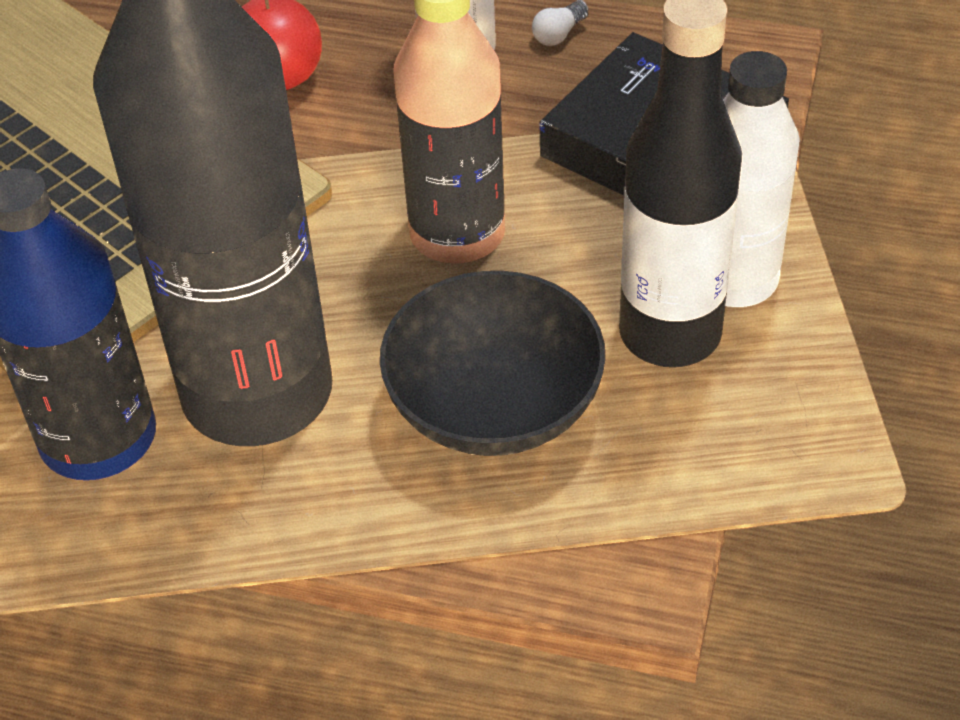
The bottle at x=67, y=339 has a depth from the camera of 833 mm.
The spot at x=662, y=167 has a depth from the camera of 847 mm.
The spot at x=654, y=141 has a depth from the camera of 844 mm.
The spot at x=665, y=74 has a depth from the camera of 820 mm.
